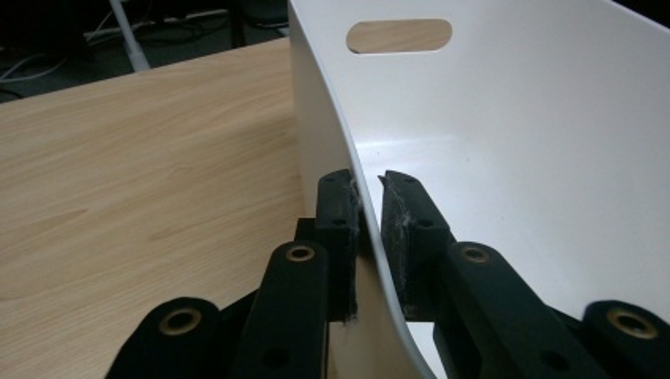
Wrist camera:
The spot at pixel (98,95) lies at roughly 37.0 centimetres from the camera.
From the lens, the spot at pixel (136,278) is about 22.6 centimetres away.
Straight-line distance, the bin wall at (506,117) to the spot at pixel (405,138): 8.6 centimetres.
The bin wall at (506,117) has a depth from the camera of 28.6 centimetres.
